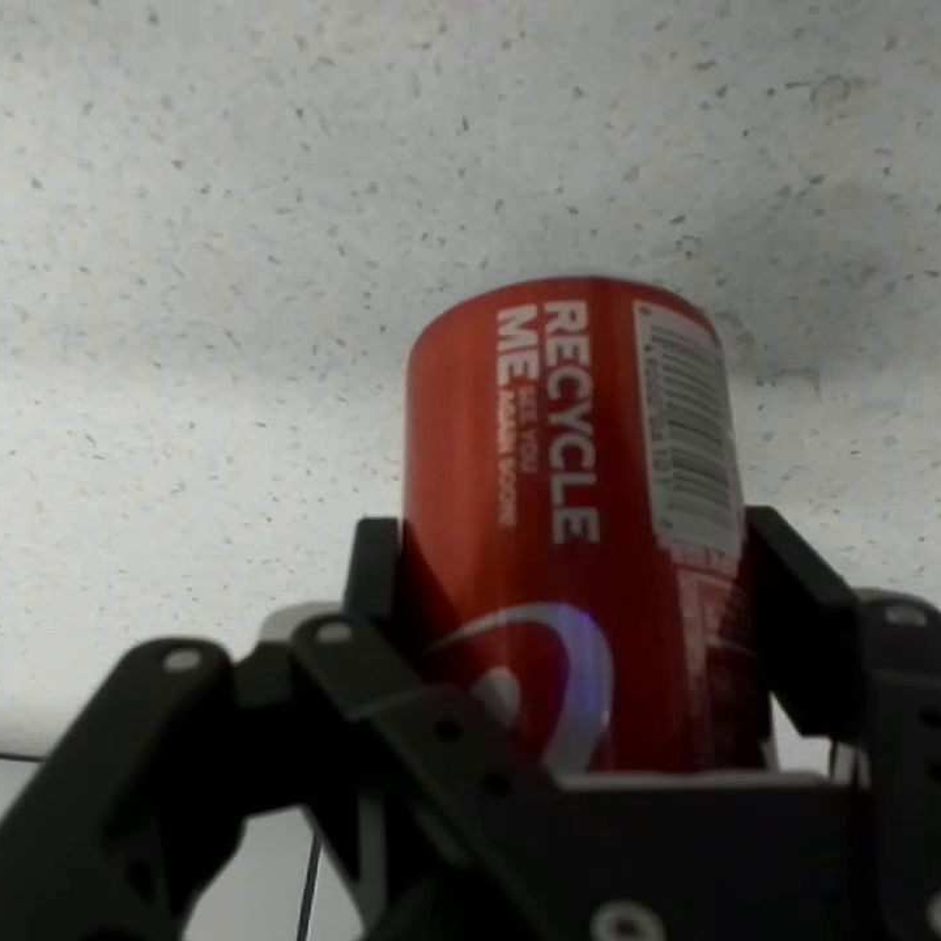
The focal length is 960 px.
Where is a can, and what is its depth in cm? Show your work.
Position in the image: (574, 520)
Edges: (403, 539), (743, 516)
Apparent size = √((743 − 403)² + (539 − 516)²) = 341 px
Actual size ≈ 5.1 cm
Distance = focal length × actual size / apparent size = 960 × 5.1 / 341 = 14.4 cm
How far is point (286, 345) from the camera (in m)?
0.26
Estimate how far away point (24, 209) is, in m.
0.23
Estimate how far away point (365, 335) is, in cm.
24.8
